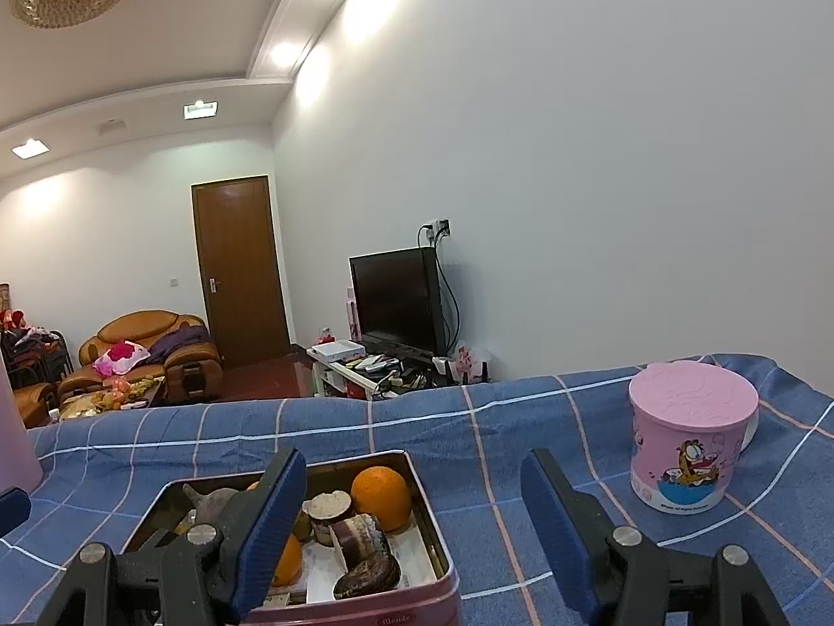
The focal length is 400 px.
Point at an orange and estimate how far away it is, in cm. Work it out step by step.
Pixel: (379, 493)
Endpoints: (355, 478), (410, 514)
Apparent span = √((410 − 355)² + (514 − 478)²) = 66 px
Actual span ≈ 4.6 cm
Depth = focal length × actual span / apparent span = 400 × 4.6 / 66 = 27.9 cm
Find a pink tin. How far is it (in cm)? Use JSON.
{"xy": [695, 410], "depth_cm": 21.4}
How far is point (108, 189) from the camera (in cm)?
318.8
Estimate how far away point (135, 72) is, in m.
2.168
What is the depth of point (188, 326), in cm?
342.9
